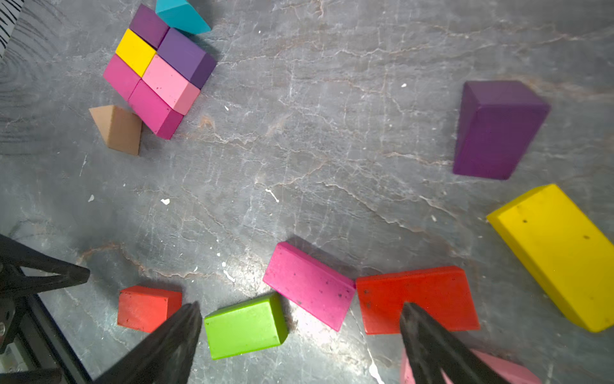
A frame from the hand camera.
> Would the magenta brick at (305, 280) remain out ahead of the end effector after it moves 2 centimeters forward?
yes
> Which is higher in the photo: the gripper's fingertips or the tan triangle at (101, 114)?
the tan triangle at (101, 114)
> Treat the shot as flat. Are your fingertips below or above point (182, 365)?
above
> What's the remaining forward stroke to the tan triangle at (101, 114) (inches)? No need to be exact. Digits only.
6
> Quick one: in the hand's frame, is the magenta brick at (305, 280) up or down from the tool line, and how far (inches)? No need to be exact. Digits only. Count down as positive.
1
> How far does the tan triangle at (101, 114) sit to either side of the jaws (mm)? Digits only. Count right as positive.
-202
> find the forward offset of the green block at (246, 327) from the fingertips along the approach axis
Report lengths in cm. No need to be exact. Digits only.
3
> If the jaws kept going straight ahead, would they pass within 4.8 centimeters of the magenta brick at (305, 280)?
yes
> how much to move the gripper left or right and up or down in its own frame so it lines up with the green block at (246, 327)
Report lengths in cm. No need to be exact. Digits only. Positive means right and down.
-4, 6
